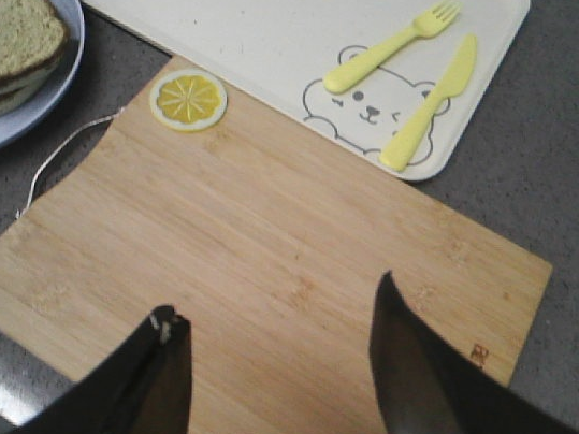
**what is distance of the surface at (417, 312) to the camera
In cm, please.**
36.0 cm.

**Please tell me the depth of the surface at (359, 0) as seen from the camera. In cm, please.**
48.5 cm.

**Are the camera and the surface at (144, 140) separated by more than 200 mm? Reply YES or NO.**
YES.

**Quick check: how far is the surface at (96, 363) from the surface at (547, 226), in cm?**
34.1 cm.

